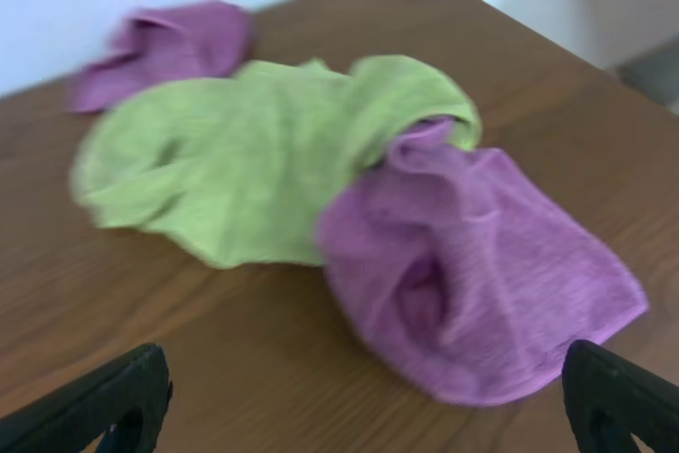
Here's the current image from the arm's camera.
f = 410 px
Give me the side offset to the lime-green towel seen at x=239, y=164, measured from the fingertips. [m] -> Left 0.086 meters
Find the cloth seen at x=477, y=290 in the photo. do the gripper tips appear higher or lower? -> Lower
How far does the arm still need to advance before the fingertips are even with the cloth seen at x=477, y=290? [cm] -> 14.5 centimeters
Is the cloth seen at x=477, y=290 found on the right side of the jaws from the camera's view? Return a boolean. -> True
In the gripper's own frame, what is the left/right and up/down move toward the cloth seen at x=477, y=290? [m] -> Right 0.073 meters, then down 0.072 meters
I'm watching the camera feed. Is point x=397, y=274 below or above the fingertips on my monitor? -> Above
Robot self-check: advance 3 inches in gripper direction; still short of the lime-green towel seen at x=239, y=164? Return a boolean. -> True
